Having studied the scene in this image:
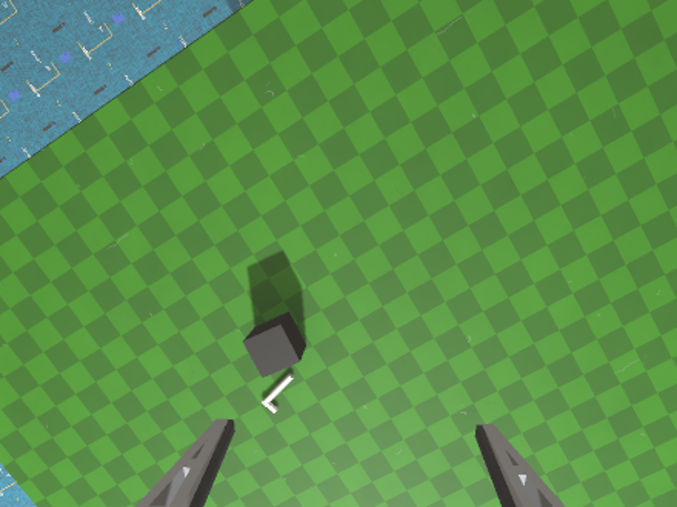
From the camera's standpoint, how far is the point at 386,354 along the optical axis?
29.6 centimetres

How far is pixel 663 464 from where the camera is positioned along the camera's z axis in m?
0.29

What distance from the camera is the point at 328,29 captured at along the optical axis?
26.4 cm

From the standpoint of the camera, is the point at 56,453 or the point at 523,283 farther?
the point at 56,453

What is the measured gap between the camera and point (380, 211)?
28.0 cm

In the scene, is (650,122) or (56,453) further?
(56,453)

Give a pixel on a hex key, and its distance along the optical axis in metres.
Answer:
[276, 392], 0.303 metres

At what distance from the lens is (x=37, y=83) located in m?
1.07

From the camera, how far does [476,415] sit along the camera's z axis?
11.77 inches

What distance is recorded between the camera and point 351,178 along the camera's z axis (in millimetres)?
278

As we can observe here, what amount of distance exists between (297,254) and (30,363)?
23.9cm

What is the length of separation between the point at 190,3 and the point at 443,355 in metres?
1.12

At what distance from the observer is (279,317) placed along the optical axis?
29.2 centimetres

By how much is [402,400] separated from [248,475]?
146 millimetres

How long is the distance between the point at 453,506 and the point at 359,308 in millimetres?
190

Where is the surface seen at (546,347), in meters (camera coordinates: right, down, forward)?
(0.162, 0.073, 0.287)

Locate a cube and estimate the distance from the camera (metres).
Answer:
(276,344), 0.269 metres

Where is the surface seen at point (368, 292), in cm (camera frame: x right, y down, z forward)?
(2.4, 3.0, 29.0)
